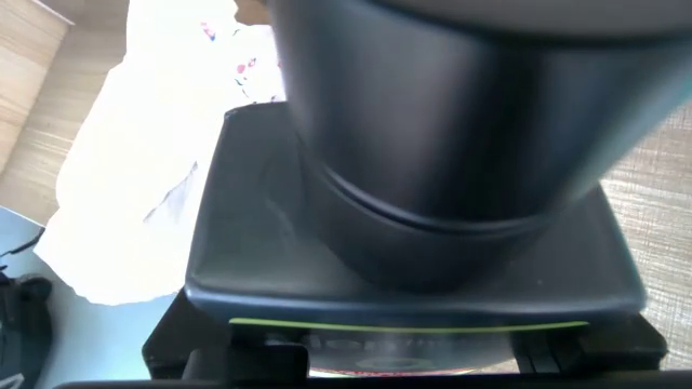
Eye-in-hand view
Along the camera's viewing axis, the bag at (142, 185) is 43.0 centimeters out.
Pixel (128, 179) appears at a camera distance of 42.4 centimeters.
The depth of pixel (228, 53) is 34.3 centimeters.
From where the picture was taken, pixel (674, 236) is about 25.6 centimeters away.
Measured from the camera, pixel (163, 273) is 30.8 centimeters away.
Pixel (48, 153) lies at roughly 55.5 centimeters from the camera.
